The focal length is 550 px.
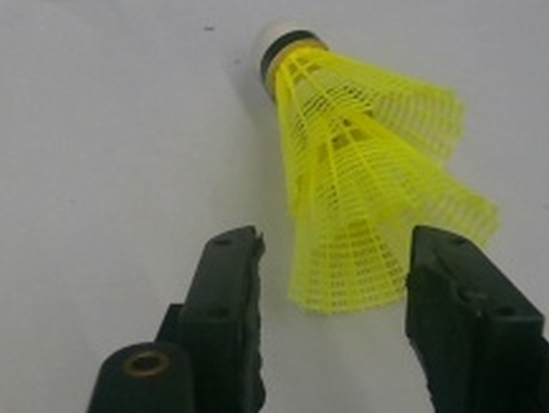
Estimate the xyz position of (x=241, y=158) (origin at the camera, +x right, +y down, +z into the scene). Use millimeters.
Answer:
(-12, -18, 210)

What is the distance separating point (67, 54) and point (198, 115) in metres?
0.056

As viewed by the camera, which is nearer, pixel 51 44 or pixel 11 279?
pixel 11 279

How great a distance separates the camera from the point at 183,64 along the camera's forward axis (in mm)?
223

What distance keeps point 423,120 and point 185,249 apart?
91 mm

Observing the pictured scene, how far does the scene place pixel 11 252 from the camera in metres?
0.180

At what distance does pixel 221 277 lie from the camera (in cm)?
8.6

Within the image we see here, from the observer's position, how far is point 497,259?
0.691 ft

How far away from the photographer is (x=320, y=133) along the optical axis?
0.171 m

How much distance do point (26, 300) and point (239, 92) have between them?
0.361 feet

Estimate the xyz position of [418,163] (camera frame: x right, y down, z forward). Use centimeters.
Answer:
(4.4, -1.3, 16.8)

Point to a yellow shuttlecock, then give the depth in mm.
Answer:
(360, 178), 165 mm

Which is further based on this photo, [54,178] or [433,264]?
[54,178]

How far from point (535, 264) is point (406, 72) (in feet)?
0.321

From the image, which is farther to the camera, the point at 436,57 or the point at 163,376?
the point at 436,57

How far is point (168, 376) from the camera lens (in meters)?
0.066

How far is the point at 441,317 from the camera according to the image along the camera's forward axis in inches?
3.29

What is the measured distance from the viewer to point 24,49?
0.213 meters
